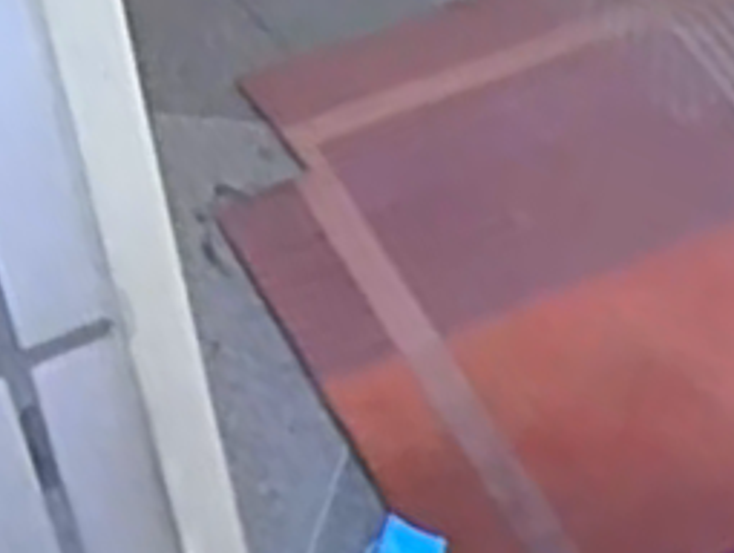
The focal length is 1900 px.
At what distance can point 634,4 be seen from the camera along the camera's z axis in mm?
1277

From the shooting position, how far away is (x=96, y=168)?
0.733 m

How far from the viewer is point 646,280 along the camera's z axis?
1.121 meters

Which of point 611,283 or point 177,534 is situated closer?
point 177,534

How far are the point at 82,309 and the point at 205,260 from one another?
14.19 inches

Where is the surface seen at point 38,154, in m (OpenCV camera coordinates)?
(-0.123, -0.046, 0.717)

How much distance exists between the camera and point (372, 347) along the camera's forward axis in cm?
108.0

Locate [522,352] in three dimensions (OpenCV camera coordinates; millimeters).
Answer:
(89, 44, 1081)

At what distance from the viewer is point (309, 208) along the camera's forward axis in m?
1.156

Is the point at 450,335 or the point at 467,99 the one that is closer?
the point at 450,335

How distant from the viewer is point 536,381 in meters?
1.065

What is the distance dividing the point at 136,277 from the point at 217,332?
316 millimetres

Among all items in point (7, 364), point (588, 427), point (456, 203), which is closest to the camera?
point (7, 364)

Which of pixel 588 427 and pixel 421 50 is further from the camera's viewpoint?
pixel 421 50

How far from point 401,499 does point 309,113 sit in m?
0.298

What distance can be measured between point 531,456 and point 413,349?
0.318 feet

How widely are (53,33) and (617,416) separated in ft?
1.548

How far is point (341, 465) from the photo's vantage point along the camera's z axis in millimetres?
1046

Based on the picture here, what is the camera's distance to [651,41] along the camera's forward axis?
1.239 metres

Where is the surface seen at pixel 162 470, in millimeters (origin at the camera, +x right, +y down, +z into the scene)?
(-90, 86, 836)

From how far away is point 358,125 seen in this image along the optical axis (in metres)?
1.196

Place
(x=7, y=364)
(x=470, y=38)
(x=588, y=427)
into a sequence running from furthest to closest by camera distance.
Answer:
(x=470, y=38) → (x=588, y=427) → (x=7, y=364)

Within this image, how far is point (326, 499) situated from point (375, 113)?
0.285 meters
